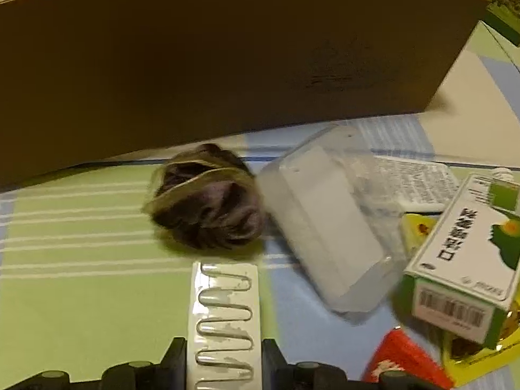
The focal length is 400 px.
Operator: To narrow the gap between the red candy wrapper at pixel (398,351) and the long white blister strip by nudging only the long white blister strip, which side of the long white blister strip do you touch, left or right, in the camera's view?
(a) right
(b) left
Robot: (b) left
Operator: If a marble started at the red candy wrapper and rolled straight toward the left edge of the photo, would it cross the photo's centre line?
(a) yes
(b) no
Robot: (a) yes
